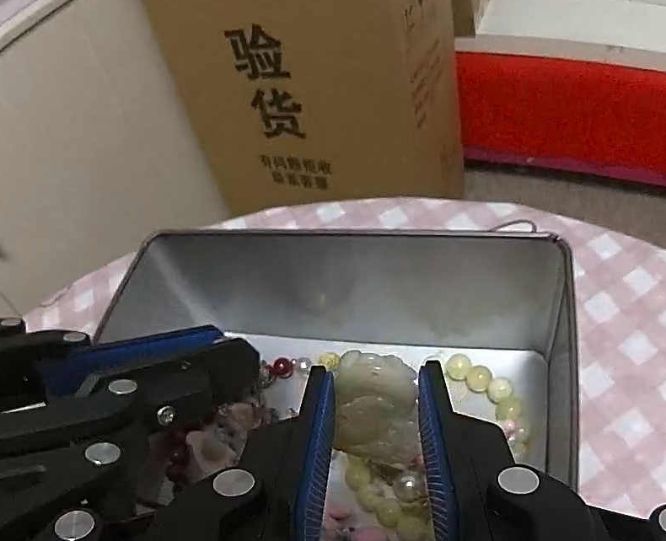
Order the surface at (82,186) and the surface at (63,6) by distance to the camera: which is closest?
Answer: surface at (63,6)
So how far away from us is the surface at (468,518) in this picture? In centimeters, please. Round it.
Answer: 7
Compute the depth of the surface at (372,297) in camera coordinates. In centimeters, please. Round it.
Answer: 18
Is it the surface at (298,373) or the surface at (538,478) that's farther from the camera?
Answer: surface at (298,373)
